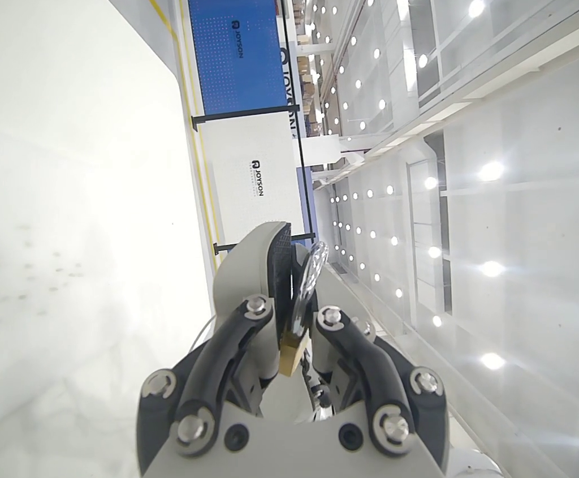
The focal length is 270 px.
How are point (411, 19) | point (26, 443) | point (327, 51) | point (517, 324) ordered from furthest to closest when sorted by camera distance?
point (327, 51) → point (411, 19) → point (517, 324) → point (26, 443)

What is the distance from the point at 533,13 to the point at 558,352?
452.5 centimetres

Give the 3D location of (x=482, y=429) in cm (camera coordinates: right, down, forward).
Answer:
(355.7, 351.5, 447.1)

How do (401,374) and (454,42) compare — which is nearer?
(401,374)

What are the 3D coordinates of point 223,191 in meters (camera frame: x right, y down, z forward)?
(-0.678, -0.484, 2.815)

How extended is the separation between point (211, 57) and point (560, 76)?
4275 mm

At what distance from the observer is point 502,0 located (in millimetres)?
3371

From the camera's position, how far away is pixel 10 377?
0.179 m

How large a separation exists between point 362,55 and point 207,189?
579.8 centimetres

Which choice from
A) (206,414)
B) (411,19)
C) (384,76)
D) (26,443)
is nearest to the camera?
(206,414)

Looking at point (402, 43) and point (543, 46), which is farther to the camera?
point (402, 43)

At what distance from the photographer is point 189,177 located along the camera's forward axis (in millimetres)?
617

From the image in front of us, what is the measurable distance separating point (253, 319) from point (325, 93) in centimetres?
861.2

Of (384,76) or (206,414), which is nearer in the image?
(206,414)

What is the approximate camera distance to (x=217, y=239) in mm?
2922

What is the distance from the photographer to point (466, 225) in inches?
183.12

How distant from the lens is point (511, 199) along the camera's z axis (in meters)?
3.885

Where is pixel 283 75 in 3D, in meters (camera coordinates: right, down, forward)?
(-0.058, -1.564, 2.622)

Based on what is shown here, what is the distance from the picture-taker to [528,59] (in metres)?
3.213

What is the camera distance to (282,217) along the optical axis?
2.921 meters

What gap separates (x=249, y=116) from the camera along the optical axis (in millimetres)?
2682

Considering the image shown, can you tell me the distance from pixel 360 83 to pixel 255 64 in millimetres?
5020

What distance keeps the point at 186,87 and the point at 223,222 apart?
130.3 centimetres
